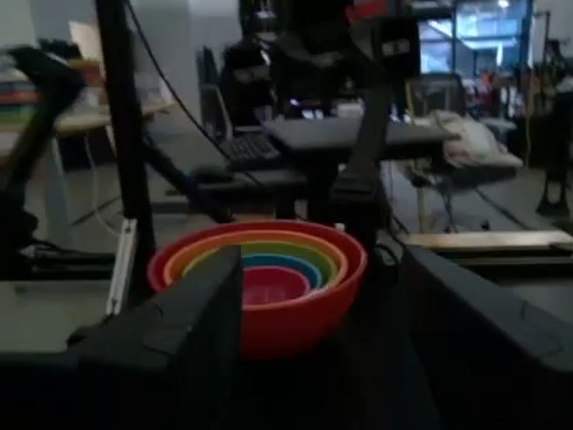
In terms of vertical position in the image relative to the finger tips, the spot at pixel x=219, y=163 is further up.
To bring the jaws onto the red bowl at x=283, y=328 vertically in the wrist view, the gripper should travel 0.22 meters down.
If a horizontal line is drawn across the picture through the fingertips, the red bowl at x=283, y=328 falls below it.
